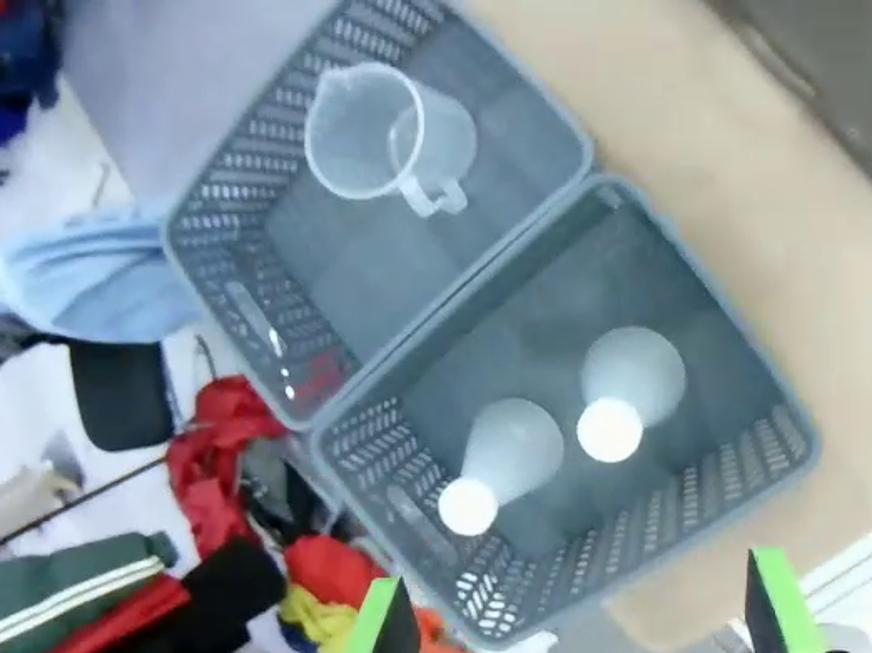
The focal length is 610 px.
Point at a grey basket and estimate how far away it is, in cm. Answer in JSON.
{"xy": [602, 266], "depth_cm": 46.7}
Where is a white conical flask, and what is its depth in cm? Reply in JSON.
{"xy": [515, 446], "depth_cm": 45.9}
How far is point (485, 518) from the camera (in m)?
0.40
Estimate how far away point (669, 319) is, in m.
0.47
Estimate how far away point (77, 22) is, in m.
1.57
